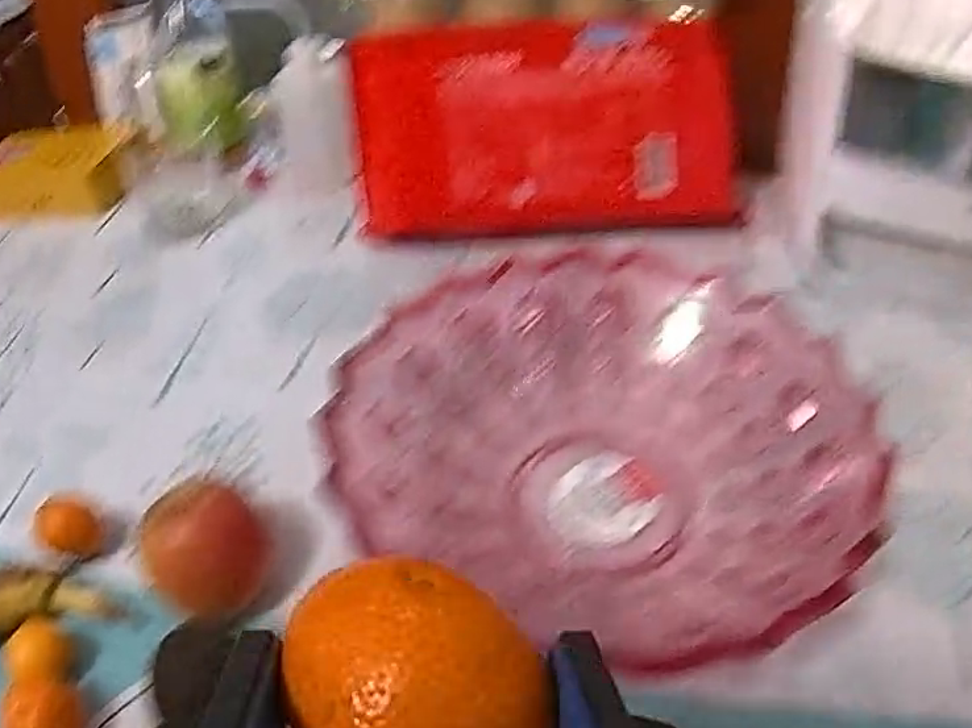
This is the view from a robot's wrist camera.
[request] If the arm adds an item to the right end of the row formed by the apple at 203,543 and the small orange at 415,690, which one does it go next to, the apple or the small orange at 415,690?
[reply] The small orange
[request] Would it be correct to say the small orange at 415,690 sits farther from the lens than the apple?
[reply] No
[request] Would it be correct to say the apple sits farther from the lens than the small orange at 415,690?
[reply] Yes
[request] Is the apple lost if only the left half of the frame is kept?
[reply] No
